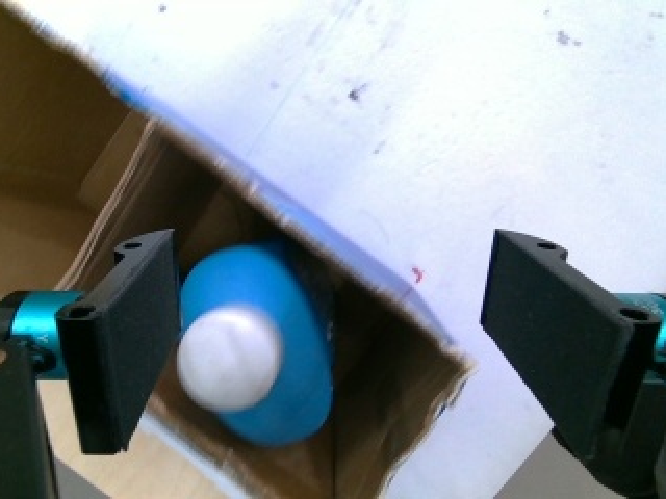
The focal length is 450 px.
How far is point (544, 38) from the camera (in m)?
0.305
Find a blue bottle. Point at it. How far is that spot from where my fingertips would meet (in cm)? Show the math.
Where the fingertips would meet: pixel (332, 279), depth: about 11.4 cm
Blue bottle: pixel (257, 344), depth: about 14.1 cm
Forward = object depth - fingertip depth = 14.1 - 11.4 = 2.7 cm
Right of the fingertips: about -2.1 cm
Down from the fingertips: about 2.2 cm
Distance = sqrt(forward^2 + right^2 + down^2) = sqrt(2.7^2 + (-2.1)^2 + 2.2^2) = 4.1 cm
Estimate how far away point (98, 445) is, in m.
0.074
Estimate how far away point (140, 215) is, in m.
0.213
